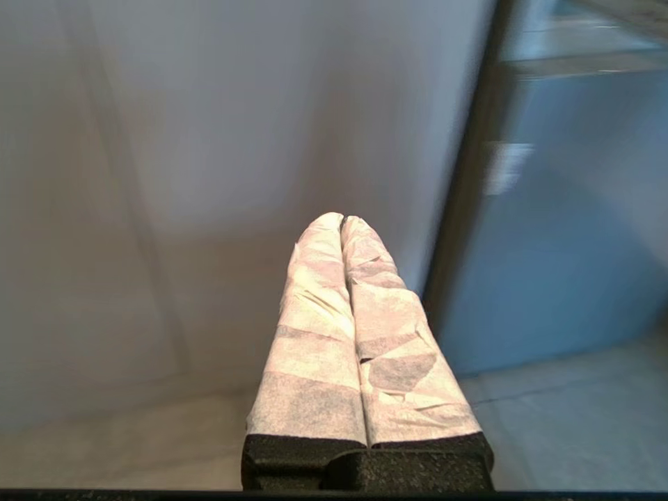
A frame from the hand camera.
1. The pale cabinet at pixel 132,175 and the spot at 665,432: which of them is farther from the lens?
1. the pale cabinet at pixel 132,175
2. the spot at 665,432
2
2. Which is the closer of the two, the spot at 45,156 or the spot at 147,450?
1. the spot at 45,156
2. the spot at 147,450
1
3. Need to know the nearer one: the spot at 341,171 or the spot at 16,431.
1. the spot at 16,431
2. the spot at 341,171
2
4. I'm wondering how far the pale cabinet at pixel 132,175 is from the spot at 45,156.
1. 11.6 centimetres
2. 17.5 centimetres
1
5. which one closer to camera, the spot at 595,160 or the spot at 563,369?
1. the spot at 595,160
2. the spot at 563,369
1
